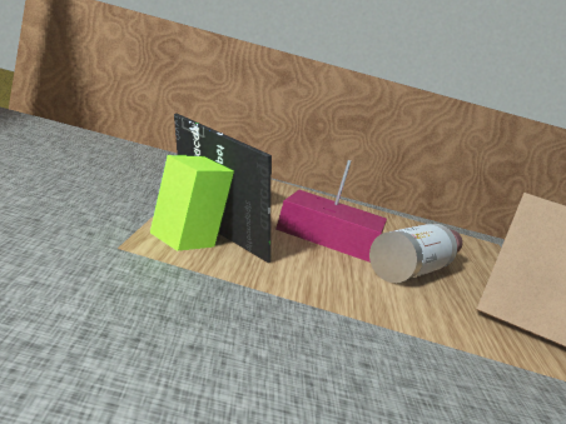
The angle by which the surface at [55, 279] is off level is 0°.
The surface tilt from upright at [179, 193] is 0°.
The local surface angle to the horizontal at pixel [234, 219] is 68°.
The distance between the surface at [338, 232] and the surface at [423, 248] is 9.6 centimeters.
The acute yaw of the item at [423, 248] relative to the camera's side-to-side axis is 52°.
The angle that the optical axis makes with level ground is 15°.
